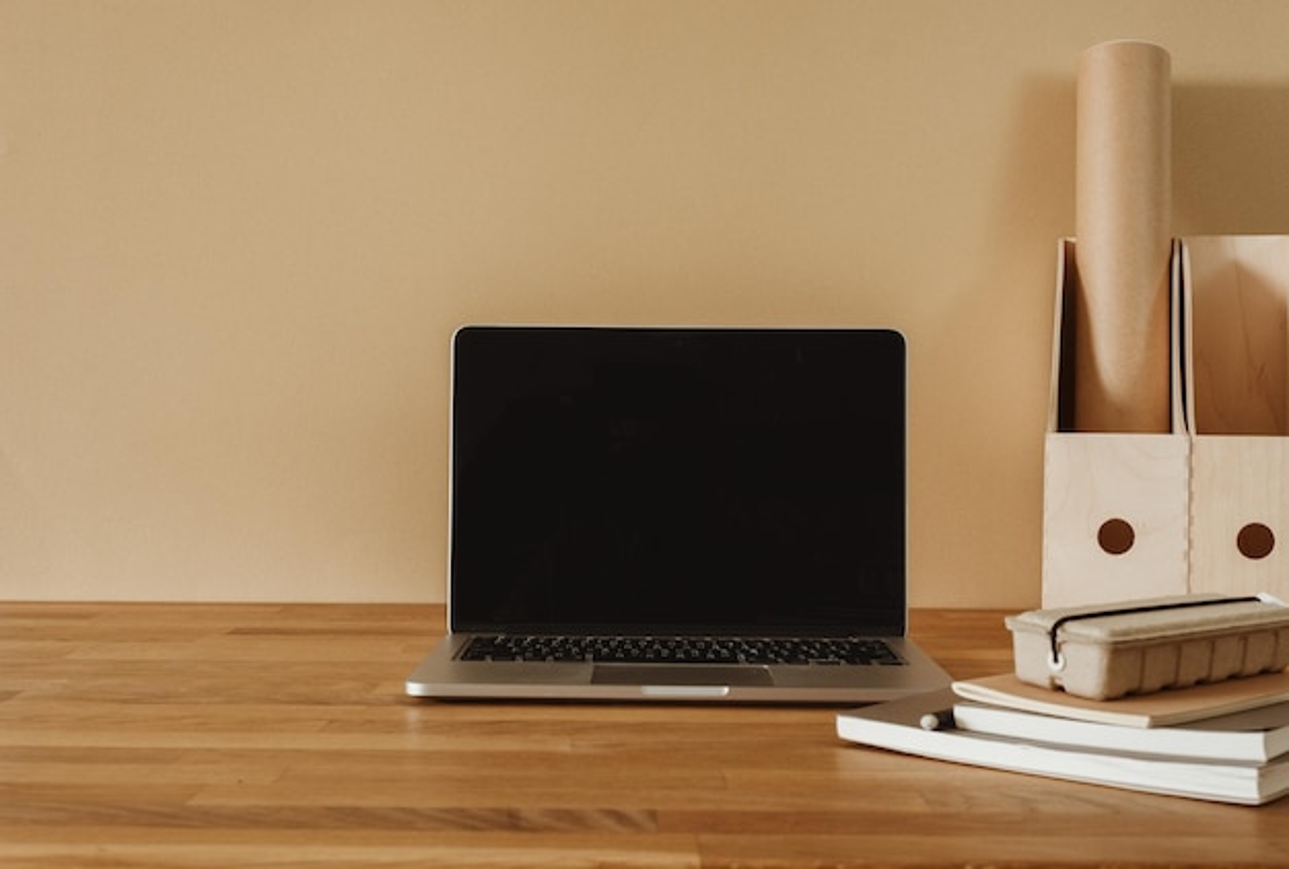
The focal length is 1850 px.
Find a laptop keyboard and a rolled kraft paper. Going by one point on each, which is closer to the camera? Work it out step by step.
Laptop keyboard: pixel (684, 651), depth: about 119.6 cm
Rolled kraft paper: pixel (1125, 239), depth: about 131.7 cm
Depths: 119.6 < 131.7
Closer: laptop keyboard
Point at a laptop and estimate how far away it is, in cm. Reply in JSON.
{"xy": [678, 515], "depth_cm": 124.7}
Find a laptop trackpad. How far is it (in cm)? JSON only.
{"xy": [678, 676], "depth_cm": 113.6}
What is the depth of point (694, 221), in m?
1.389
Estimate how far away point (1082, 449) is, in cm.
128.0
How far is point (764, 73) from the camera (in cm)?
138.7
